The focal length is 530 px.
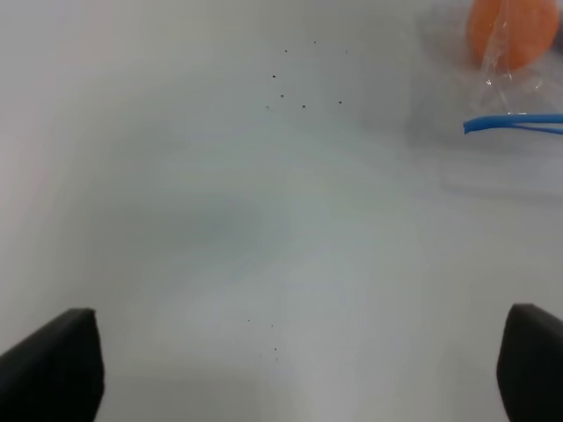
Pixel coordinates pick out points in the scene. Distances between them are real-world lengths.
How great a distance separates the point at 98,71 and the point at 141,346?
11.01 inches

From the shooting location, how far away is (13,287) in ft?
1.283

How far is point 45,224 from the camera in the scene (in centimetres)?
42.2

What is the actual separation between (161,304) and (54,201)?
0.136m

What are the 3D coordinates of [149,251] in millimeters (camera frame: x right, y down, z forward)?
(-99, 33, 401)

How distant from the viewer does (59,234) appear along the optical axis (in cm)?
41.6

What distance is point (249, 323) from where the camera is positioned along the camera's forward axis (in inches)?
14.17

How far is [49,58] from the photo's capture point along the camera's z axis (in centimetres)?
52.4

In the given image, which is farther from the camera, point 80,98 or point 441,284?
point 80,98

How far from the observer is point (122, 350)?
35.6cm

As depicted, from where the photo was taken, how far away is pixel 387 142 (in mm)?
447

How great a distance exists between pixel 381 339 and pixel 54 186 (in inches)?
11.29

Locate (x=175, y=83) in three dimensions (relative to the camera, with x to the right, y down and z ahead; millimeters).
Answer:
(-97, -114, 494)

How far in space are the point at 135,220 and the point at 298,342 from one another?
0.533 ft

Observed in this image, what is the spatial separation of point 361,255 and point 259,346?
0.098 m

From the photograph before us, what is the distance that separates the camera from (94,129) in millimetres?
471

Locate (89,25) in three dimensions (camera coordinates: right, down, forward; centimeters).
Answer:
(-19.5, -18.5, 54.9)

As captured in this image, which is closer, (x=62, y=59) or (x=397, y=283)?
(x=397, y=283)

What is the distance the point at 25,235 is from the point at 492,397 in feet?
1.147

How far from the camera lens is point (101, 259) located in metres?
0.400
